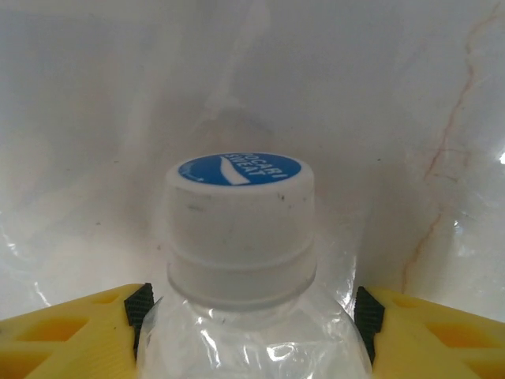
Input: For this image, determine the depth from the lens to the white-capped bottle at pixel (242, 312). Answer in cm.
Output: 6.7 centimetres
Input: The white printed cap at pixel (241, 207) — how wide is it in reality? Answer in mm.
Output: 34 millimetres
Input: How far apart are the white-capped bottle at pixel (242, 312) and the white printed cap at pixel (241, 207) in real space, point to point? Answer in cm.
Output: 2.4 centimetres
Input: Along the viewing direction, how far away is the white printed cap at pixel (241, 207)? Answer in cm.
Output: 6.2 centimetres
